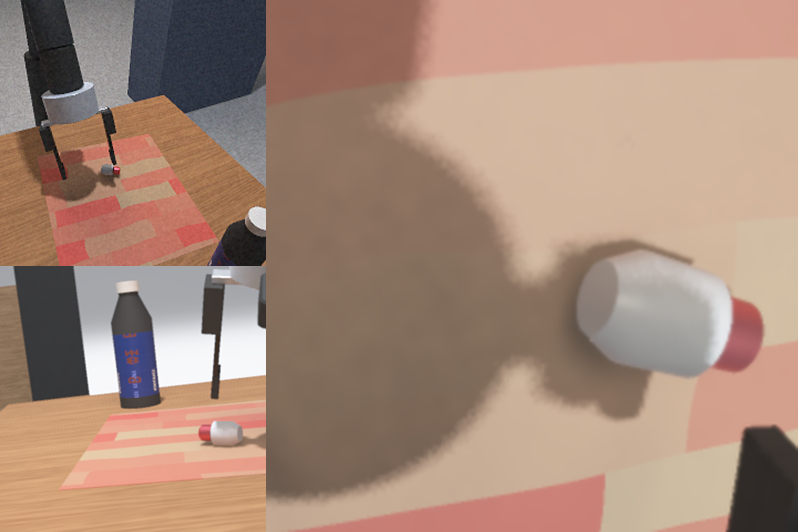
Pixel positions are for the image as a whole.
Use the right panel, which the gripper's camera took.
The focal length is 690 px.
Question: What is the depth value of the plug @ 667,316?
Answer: roughly 115 millimetres

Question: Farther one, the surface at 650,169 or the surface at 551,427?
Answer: the surface at 551,427

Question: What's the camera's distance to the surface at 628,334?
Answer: roughly 116 millimetres

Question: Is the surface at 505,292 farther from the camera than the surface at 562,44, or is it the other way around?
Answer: the surface at 505,292

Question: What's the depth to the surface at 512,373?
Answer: roughly 140 millimetres

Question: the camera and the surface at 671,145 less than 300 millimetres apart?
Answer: yes

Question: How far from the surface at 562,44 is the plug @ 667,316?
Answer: roughly 48 millimetres

